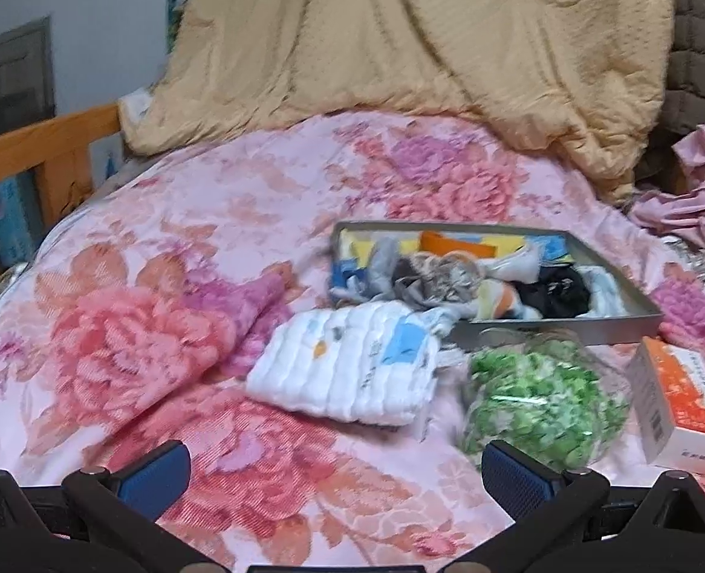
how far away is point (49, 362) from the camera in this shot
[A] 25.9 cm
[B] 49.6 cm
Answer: A
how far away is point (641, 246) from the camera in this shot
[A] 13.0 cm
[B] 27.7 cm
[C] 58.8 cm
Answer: C
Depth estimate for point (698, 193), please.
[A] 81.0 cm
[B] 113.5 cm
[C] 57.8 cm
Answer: C
